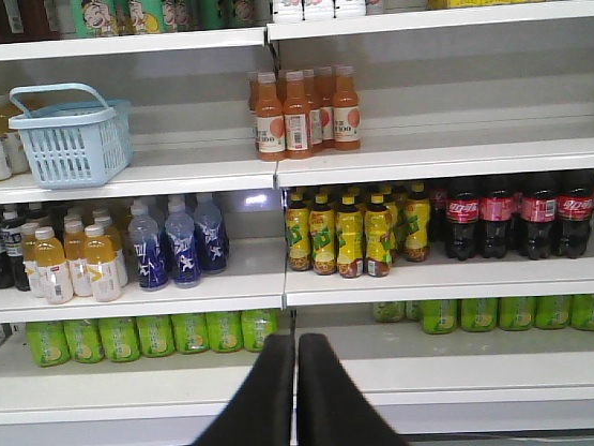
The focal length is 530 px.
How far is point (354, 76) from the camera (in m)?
1.312
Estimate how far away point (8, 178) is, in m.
1.336
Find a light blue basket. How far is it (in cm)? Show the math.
Location: (76, 144)
Edge pixels: (20, 138), (129, 133)
Span in the image = √((129 - 20)² + (138 - 133)²) = 109 px
Physical span ≈ 22.0 cm
Depth = focal length · physical span / span in the image = 530 · 22.0 / 109 = 107.0 cm
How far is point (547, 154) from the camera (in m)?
1.193
